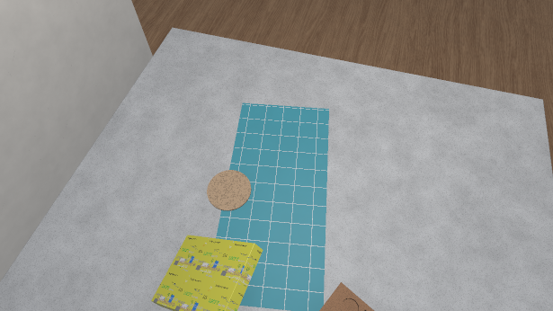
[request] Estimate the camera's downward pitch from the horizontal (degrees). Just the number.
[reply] 59
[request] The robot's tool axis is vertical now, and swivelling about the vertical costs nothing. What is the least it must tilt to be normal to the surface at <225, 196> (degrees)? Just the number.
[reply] 0
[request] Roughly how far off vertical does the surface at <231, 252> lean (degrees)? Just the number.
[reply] 52
